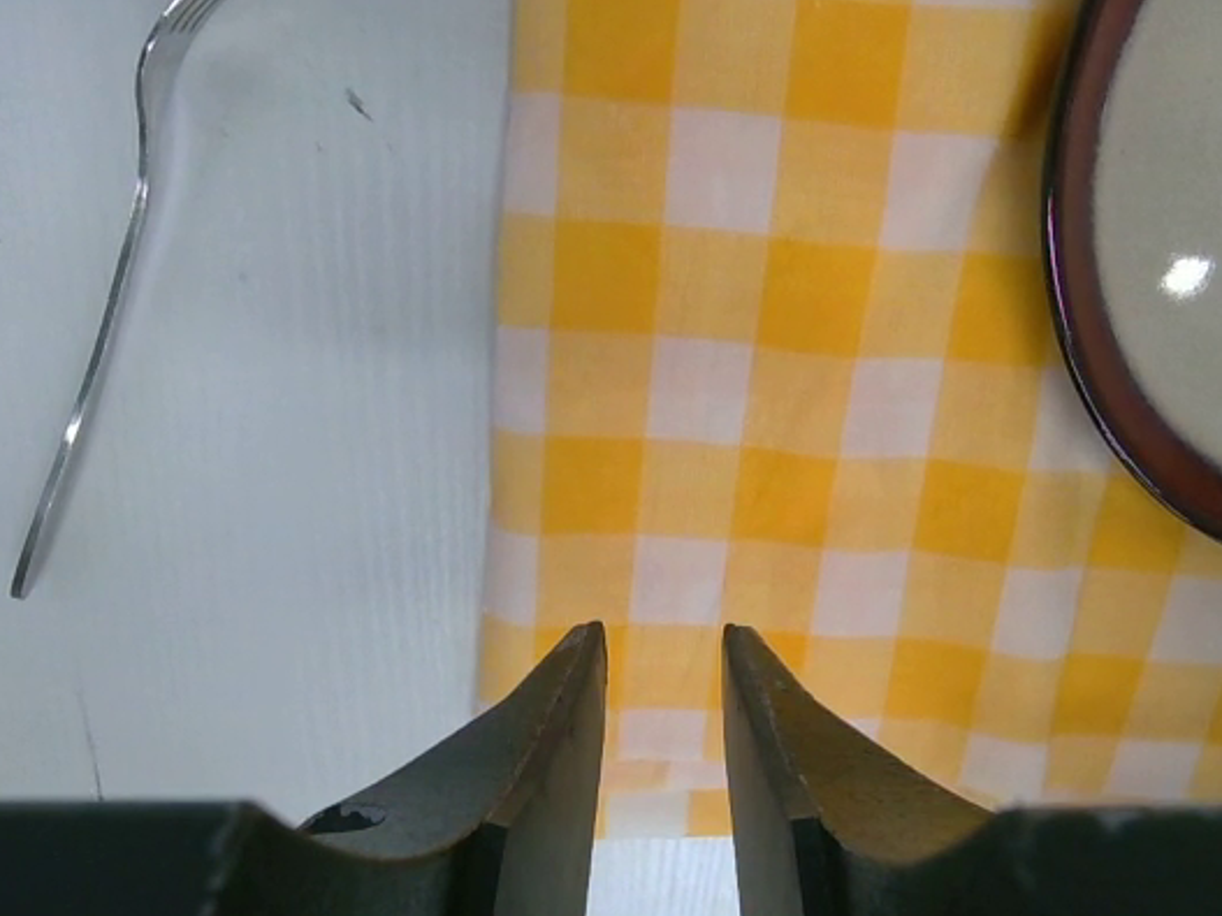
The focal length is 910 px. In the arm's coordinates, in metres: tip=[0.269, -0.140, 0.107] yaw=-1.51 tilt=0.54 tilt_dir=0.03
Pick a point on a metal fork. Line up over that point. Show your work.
Metal fork: pixel (172, 31)
Where the gripper would land: (658, 488)
Gap right in the picture ≈ -0.106 m
Gap up in the picture ≈ 0.105 m
Picture right, in the arm's axes = (cos(yaw), sin(yaw)) = (cos(-1.51), sin(-1.51)) = (0.061, -0.998)
Picture up, in the arm's axes = (-sin(yaw), cos(yaw)) = (0.998, 0.061)
Move = gap right · picture right + gap up · picture up = -0.106 · (0.061, -0.998) + 0.105 · (0.998, 0.061) = (0.098, 0.112) m
New position = tip + move = (0.269, -0.140) + (0.098, 0.112) = (0.367, -0.028) m
Distance to move = √(0.098² + 0.112²) = 0.149 m
Already lined up (within 0.02 m)? 0.149 ≥ 0.02, so no
